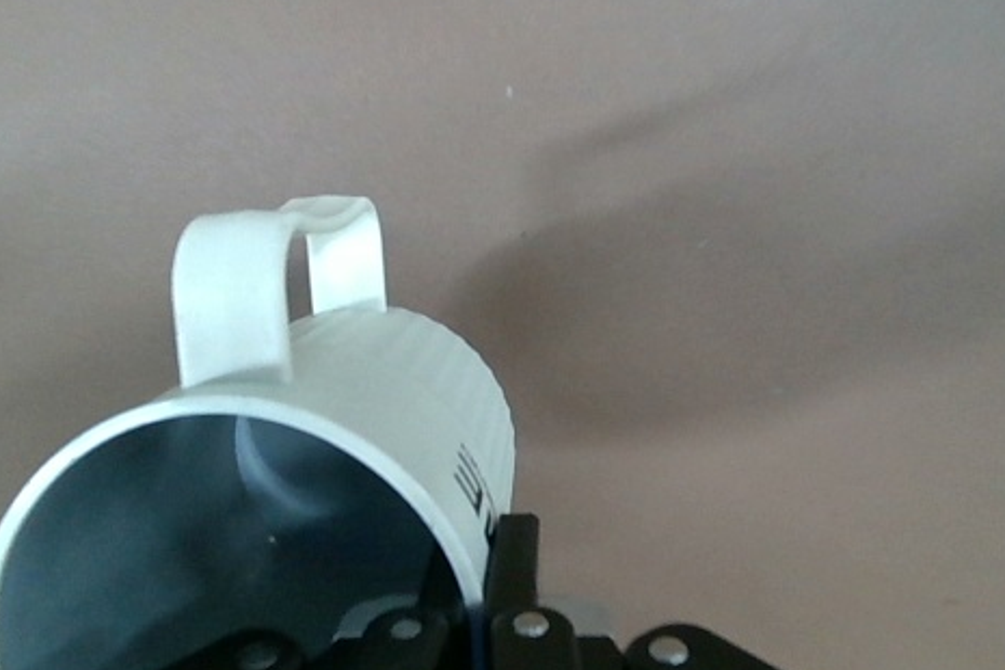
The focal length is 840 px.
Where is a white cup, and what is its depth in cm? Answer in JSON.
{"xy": [163, 550], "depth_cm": 16.3}
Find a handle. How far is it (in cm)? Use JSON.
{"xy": [230, 253], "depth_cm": 13.7}
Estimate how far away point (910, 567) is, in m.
0.297
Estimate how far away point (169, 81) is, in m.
0.294
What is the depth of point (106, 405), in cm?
31.9
